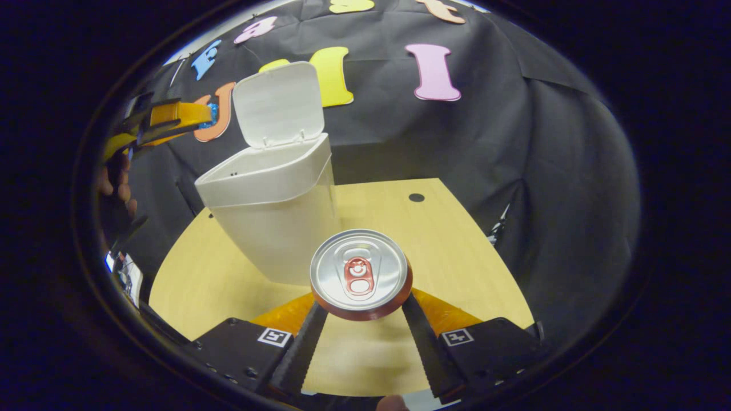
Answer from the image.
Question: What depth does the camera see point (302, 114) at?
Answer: 29.4 centimetres

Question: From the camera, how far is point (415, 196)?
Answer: 62.6 centimetres

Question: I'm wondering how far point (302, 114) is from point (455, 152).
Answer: 58.0 centimetres

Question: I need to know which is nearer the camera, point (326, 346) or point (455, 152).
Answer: Point (326, 346)

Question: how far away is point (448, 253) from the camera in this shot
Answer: 40.7 centimetres

